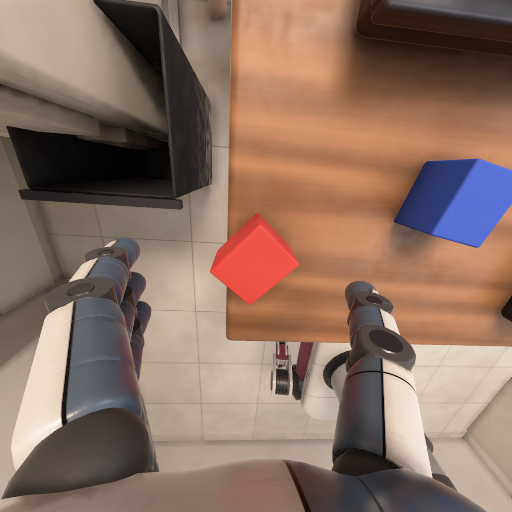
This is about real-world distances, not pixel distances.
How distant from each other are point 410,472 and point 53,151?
0.745 metres

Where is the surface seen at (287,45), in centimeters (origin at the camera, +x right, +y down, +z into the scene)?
(2.4, -15.9, 15.0)

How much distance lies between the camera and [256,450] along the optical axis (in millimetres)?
1743

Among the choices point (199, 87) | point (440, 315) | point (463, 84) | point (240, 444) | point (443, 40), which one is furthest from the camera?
point (240, 444)

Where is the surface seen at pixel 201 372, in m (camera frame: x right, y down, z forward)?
(-0.393, 0.839, 1.434)

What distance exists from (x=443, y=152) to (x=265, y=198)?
0.557 ft

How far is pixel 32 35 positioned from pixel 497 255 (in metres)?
0.613

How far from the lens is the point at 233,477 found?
29 millimetres

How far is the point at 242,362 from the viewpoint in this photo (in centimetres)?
141.1

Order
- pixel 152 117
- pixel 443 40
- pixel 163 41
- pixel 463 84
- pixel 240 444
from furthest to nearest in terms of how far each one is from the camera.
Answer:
pixel 240 444 > pixel 152 117 > pixel 163 41 > pixel 463 84 > pixel 443 40

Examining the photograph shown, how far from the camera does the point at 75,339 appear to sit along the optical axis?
0.156ft

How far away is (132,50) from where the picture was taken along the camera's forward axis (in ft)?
1.456

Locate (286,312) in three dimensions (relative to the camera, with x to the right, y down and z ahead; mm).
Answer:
(38, 71, 250)

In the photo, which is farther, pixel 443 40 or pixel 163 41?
pixel 163 41

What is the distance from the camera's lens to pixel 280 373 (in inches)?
31.40

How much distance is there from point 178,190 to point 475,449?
3242 mm

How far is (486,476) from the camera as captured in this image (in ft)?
5.565

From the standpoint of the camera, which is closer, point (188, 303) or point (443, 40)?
point (443, 40)

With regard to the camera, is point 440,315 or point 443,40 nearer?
point 443,40

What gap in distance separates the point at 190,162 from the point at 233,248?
496mm

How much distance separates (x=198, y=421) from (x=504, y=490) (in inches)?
101.00

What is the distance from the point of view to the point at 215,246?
1.058m

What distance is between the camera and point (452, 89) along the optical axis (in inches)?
6.52
